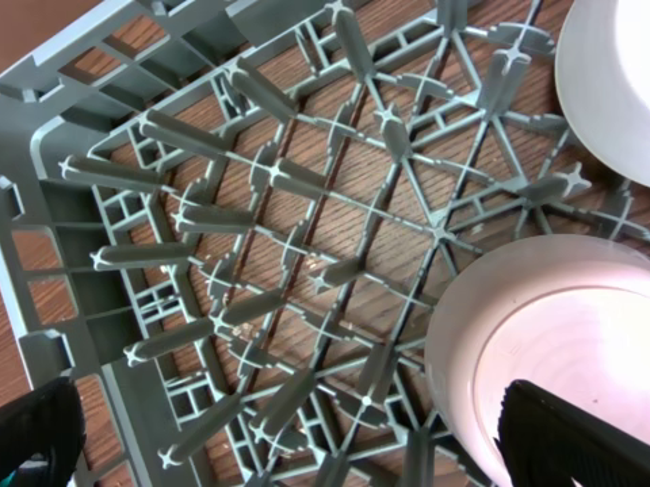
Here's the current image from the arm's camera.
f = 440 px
- So is the white bowl near (x=641, y=66) left of the fingers, or right of them?
a: left
b: right
- b
- which way in the cam pic up or down so the jaws face the white bowl near (x=641, y=66)
a: down
b: up
- b
- Measured only along the gripper's pointing direction, how far away from the fingertips is the white bowl near (x=641, y=66)?
a: 247 mm
b: 390 mm
c: 157 mm
d: 100 mm
- d
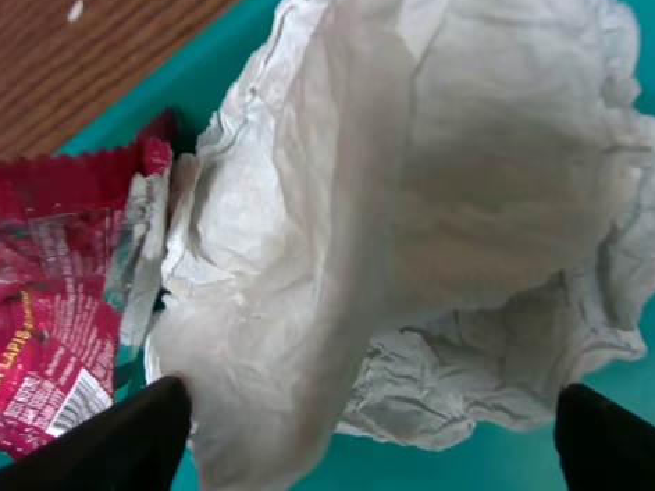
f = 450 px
- So is the red snack wrapper left of the fingers, or right of them?
a: left
b: right
- a
- Measured only along the gripper's pointing direction, how far away from the fingertips is the red snack wrapper?
- 31 mm.
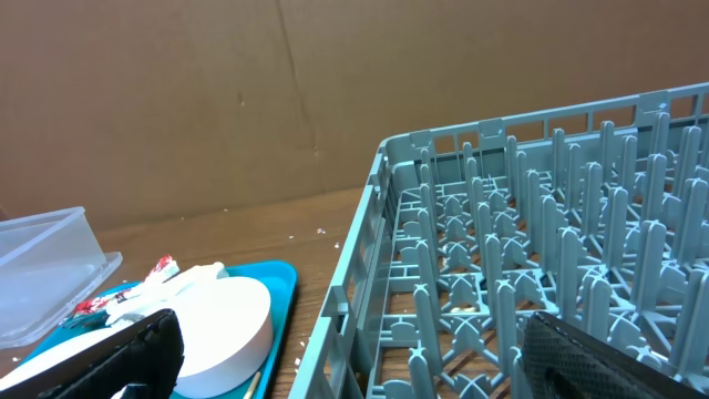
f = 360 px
- So is the teal tray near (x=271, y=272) left of the fingers, or right of them?
a: right
b: left
- b
- Measured only along the gripper's pointing direction, how far away from the fingertips is the teal tray?
a: 299 mm
b: 144 mm
c: 33 mm
d: 69 mm
- a
